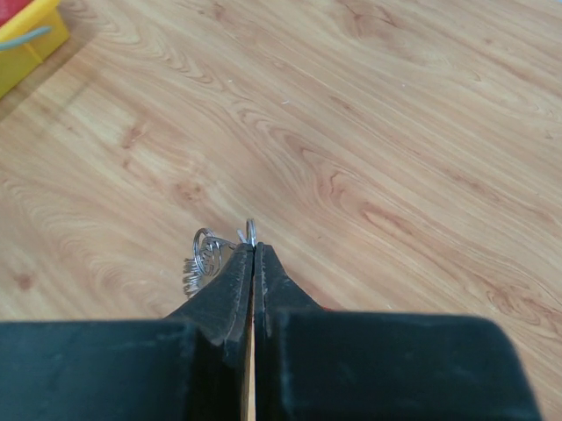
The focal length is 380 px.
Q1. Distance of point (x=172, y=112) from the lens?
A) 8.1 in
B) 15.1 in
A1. B) 15.1 in

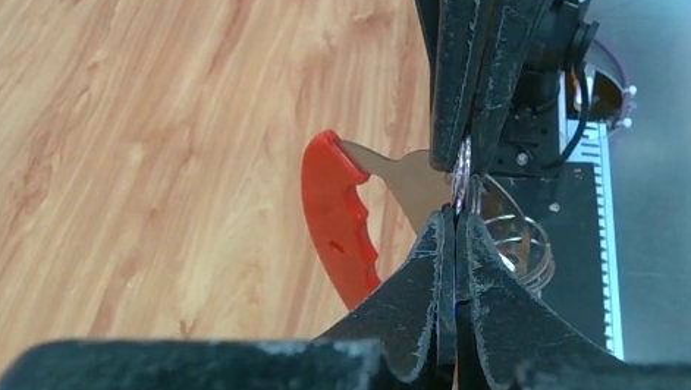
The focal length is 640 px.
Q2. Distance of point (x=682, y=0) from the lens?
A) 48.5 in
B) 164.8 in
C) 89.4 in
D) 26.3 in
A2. D) 26.3 in

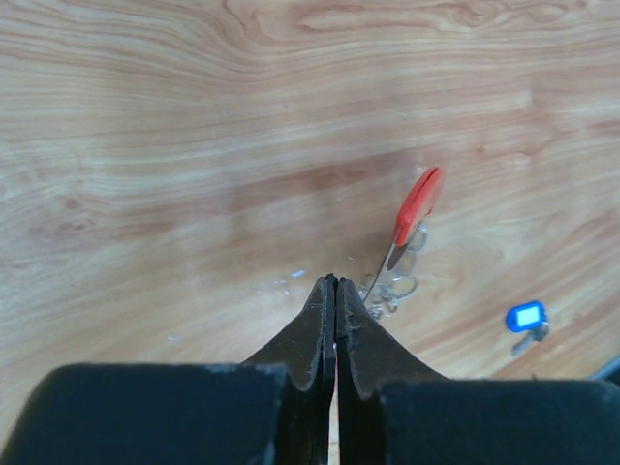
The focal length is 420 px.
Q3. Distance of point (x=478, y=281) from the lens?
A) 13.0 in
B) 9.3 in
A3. A) 13.0 in

